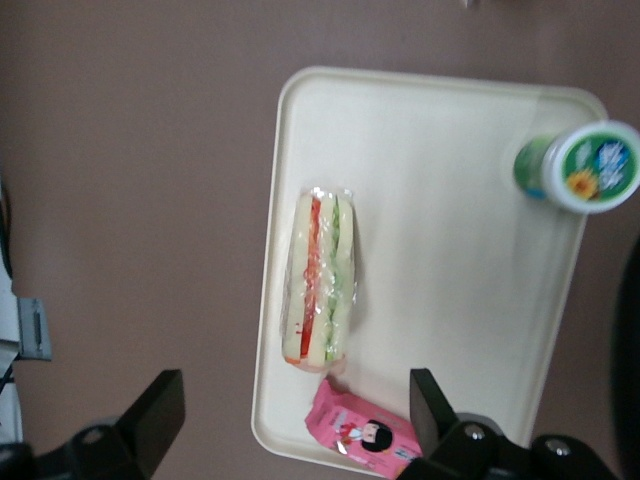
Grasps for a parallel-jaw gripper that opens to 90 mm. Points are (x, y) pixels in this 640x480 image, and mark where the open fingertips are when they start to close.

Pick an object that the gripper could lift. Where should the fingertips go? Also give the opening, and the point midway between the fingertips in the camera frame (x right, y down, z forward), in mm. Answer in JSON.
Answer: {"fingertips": [[270, 306], [368, 315]], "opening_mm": 89, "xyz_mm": [-6, 64, 350]}

